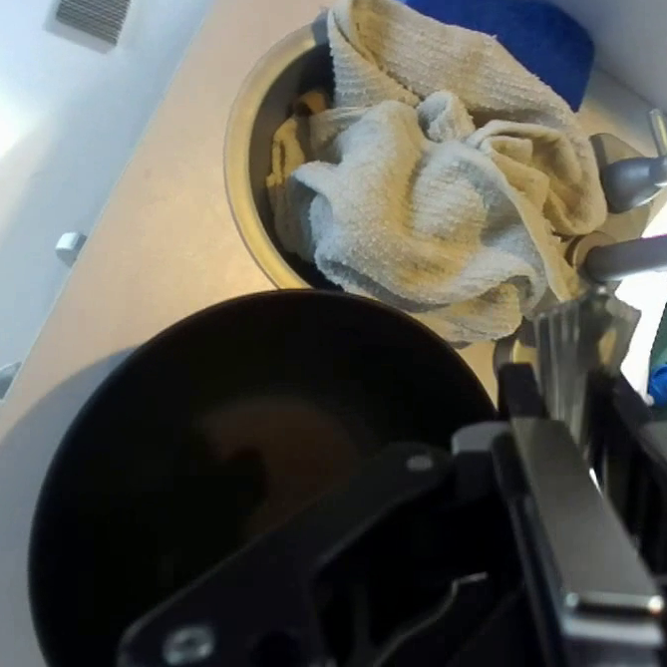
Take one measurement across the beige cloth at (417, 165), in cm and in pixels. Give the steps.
Physical size ≈ 15.1 cm
Opposite edges: (307, 117), (575, 234)
Size in the image = √((575 − 307)² + (234 − 117)²) = 292 px
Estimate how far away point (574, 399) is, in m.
0.144
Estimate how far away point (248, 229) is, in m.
0.340
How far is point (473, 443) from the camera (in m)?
0.133
